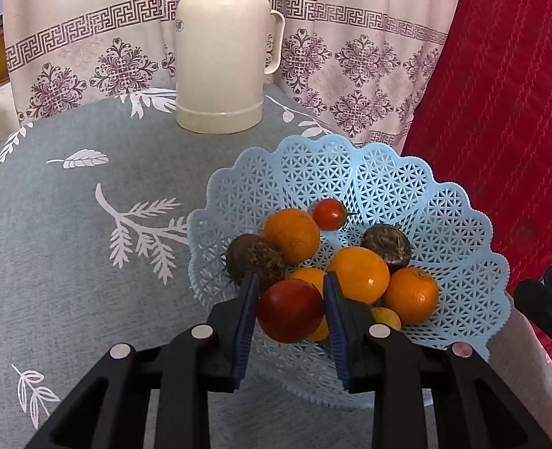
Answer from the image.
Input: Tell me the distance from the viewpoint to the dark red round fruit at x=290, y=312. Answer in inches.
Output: Looks like 4.3 inches.
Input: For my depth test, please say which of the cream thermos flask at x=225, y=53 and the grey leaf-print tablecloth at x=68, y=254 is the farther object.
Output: I'd go with the cream thermos flask.
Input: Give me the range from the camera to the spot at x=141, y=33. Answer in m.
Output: Maybe 0.373 metres.
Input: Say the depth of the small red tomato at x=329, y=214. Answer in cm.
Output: The depth is 21.5 centimetres.
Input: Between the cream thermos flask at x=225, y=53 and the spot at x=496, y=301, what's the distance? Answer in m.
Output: About 0.349 metres, straight-line.
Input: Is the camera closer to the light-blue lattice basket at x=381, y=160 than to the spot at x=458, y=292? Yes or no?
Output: No.
